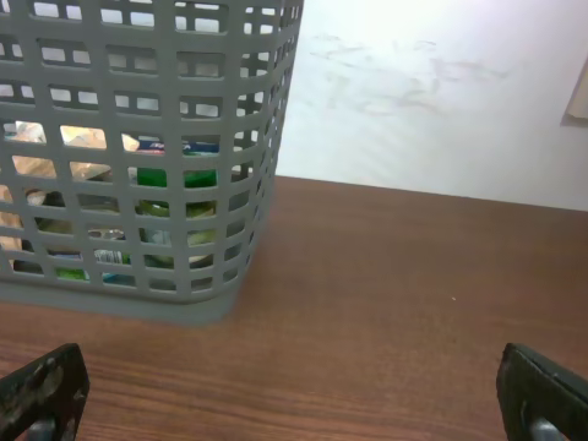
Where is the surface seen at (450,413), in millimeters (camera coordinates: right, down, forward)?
(112, 139, 283)

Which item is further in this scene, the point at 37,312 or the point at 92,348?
the point at 37,312

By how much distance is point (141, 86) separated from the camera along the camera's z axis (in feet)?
0.686

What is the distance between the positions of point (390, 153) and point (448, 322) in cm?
30.5

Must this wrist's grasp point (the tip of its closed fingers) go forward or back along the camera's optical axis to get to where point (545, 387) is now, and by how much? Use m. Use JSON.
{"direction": "back", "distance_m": 0.024}

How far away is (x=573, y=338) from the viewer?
1.184ft

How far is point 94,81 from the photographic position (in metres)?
0.210

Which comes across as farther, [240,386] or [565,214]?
[565,214]

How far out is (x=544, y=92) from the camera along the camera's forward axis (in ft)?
1.754

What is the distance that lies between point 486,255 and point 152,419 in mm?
398

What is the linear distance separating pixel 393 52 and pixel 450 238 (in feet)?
0.844

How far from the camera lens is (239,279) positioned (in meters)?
0.341

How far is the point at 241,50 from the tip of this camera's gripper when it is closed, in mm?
169

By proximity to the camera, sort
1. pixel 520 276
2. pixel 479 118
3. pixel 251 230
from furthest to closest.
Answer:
pixel 479 118, pixel 520 276, pixel 251 230

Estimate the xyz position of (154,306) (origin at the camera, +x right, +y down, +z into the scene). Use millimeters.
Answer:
(-114, 71, 327)

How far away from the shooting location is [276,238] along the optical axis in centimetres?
46.6

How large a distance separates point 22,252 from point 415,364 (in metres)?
0.318

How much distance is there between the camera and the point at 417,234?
503 mm

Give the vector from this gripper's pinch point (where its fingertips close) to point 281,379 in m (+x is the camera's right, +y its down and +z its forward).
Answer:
(-0.010, 0.084, 0.203)

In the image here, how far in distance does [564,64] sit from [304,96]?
0.345 meters

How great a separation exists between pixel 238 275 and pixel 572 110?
1.691 feet

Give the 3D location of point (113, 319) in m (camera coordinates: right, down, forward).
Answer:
(-0.152, 0.083, 0.335)

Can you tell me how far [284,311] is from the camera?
360 millimetres

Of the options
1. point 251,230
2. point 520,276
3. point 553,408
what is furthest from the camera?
point 520,276

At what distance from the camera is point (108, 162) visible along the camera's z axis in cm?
24.0

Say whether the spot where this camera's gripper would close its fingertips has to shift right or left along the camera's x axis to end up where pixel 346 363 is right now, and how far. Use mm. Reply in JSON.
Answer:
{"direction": "right", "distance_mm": 41}

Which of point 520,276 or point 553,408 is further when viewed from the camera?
point 520,276
